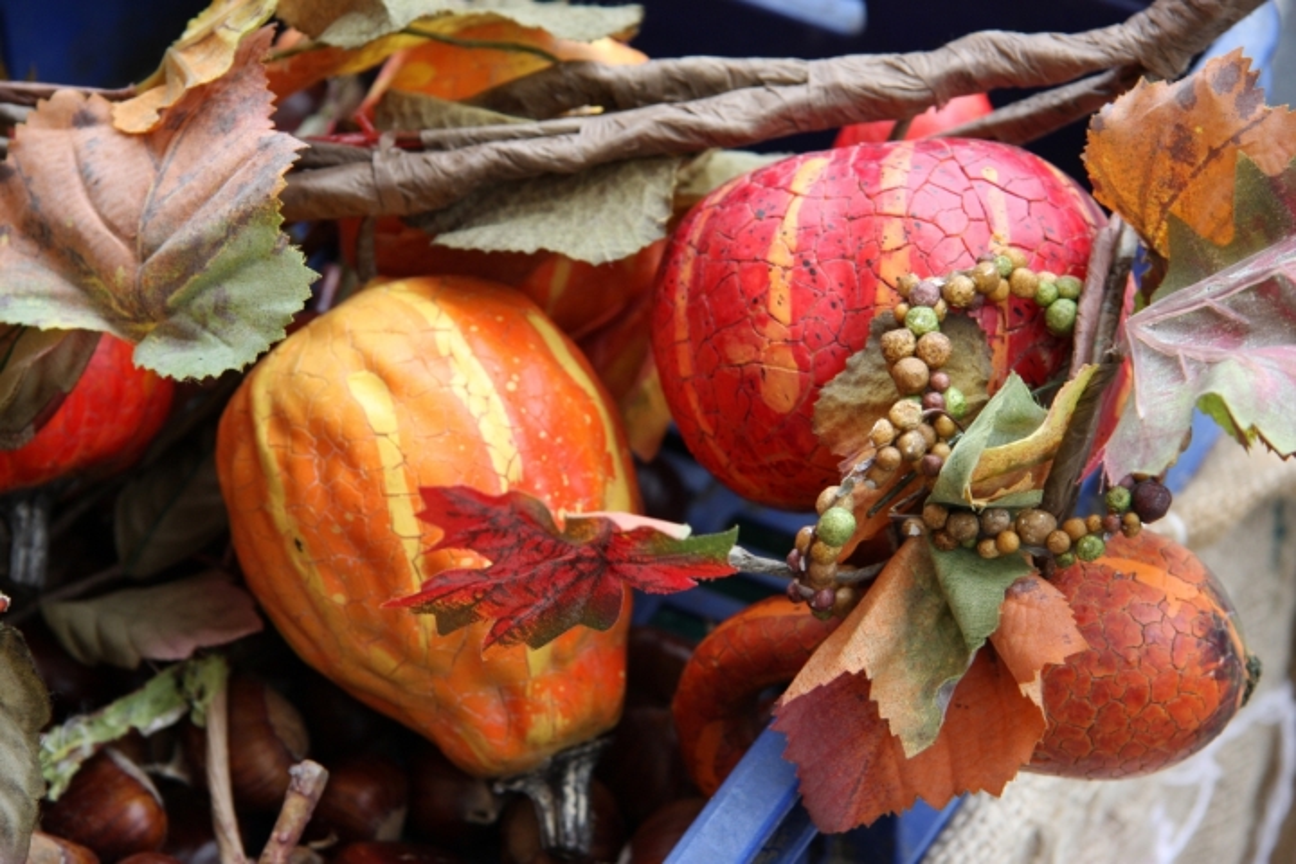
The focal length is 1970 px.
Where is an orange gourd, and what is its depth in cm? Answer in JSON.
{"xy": [371, 533], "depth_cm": 40.5}
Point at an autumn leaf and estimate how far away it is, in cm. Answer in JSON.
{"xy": [549, 566], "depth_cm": 35.3}
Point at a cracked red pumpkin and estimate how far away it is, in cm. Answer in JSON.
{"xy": [830, 287], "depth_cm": 38.6}
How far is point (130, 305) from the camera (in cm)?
37.9
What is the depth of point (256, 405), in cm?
42.2
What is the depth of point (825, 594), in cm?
35.9
